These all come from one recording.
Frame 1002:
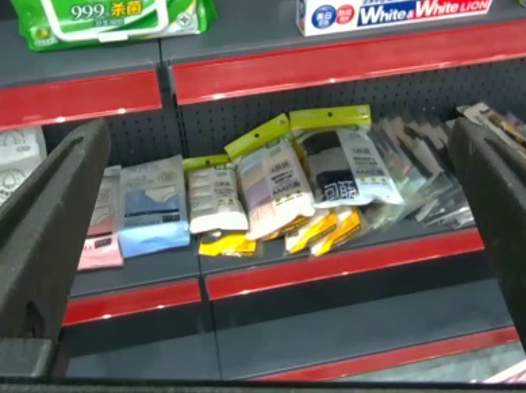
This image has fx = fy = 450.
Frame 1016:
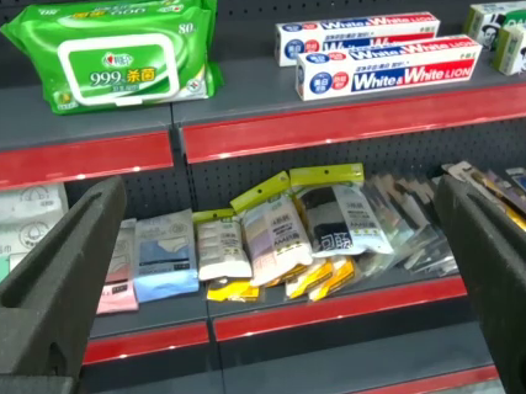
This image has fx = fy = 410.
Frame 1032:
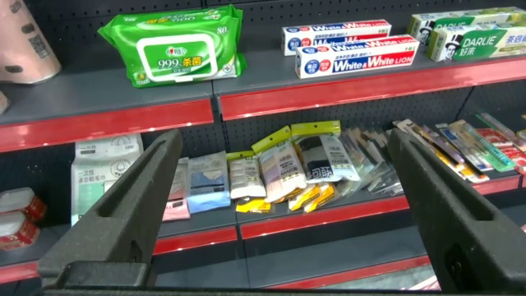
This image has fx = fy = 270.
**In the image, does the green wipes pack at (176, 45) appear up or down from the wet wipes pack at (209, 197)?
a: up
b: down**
a

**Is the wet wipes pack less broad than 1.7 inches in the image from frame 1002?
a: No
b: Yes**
a

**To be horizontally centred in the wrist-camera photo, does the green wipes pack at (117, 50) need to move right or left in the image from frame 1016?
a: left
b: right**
b

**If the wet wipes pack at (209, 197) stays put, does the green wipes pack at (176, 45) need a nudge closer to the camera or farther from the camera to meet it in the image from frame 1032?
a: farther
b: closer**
a

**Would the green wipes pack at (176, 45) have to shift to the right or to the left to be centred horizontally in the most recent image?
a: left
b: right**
b

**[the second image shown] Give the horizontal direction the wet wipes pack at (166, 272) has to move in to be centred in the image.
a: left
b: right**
b

